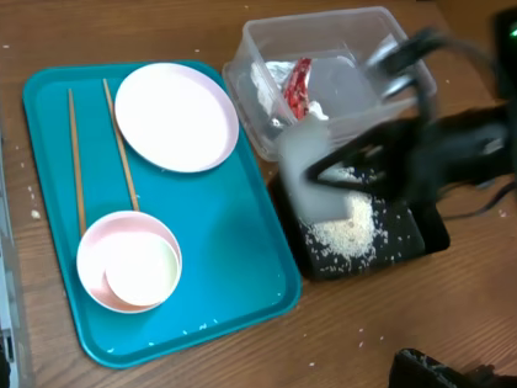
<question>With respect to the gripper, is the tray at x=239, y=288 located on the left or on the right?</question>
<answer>right</answer>
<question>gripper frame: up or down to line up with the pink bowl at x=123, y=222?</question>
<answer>down</answer>
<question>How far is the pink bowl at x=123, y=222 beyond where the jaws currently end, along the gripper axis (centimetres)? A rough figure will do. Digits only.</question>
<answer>35</answer>
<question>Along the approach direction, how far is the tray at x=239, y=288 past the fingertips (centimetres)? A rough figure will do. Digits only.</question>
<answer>37</answer>
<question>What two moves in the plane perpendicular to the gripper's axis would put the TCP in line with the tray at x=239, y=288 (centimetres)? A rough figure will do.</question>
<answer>right 5, down 24</answer>
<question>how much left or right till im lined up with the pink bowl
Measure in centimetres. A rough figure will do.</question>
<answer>left 9</answer>
